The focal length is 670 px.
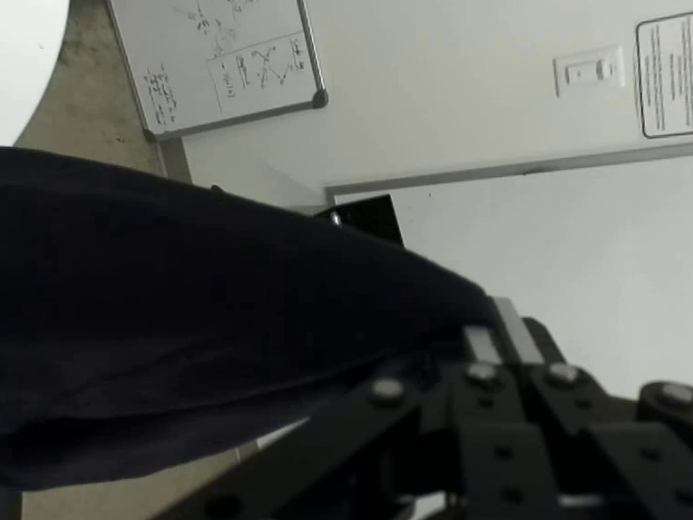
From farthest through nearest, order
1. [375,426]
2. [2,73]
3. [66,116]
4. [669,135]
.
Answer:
[66,116], [669,135], [2,73], [375,426]

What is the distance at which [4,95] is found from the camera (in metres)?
0.79

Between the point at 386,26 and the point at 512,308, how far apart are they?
1.39 meters

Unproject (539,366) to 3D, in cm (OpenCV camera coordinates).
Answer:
(3.8, 2.1, 13.1)

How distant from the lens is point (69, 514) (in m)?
1.71

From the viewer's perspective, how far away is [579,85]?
1.27 meters

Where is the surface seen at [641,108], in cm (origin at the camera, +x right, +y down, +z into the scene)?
(54.7, -28.1, 122.8)

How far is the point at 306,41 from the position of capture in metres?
1.57

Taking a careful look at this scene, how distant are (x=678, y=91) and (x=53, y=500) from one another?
5.493 ft

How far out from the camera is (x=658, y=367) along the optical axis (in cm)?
136.9

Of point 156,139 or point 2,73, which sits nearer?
point 2,73

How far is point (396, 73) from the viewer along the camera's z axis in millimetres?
1473

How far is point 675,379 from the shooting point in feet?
4.45

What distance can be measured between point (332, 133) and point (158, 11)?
24.13 inches

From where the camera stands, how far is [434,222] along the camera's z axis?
1.54 m

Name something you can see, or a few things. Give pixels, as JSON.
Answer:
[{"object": "shirt", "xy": [121, 295]}]

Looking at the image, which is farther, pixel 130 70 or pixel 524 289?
pixel 130 70

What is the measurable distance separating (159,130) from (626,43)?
129.5cm
